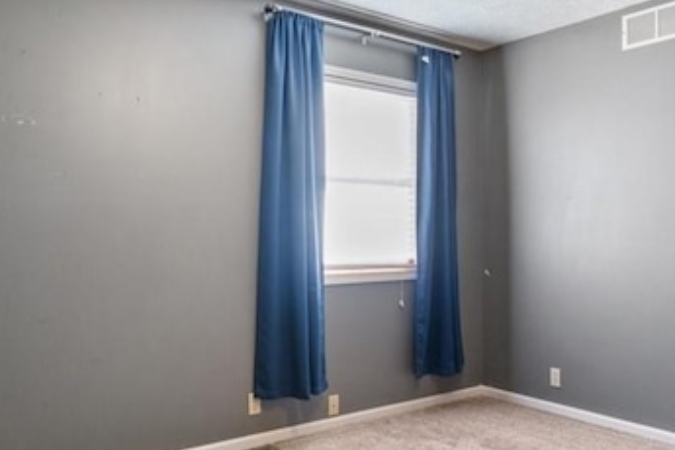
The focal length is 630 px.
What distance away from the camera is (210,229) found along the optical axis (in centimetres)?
355

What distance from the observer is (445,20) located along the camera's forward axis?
4200 mm

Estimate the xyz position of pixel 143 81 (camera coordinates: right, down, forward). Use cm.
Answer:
(-100, -75, 337)

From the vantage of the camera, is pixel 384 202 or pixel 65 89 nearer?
pixel 65 89

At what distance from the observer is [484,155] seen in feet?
15.9

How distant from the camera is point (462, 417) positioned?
4144 mm

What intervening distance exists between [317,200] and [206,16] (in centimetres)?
120

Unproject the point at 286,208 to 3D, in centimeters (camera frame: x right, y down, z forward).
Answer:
(-29, -9, 373)

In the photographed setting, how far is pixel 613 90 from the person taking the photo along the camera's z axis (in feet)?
13.1

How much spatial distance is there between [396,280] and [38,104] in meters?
2.39

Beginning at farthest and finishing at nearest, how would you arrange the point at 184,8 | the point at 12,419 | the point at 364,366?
the point at 364,366 → the point at 184,8 → the point at 12,419

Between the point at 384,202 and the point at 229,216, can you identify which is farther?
the point at 384,202

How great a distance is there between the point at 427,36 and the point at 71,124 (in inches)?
98.4

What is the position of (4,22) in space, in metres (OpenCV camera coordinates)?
(-1.52, -0.93, 3.00)

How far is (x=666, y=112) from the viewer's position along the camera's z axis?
3722 mm

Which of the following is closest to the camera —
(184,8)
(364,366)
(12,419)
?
(12,419)

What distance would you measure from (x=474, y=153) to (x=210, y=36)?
220 centimetres

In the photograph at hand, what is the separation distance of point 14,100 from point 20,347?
1.14 metres

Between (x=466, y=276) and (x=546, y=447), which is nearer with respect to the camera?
(x=546, y=447)

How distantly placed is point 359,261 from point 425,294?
534 mm

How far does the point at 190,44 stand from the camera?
3524mm

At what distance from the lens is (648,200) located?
3.81 meters

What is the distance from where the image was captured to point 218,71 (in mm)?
3611
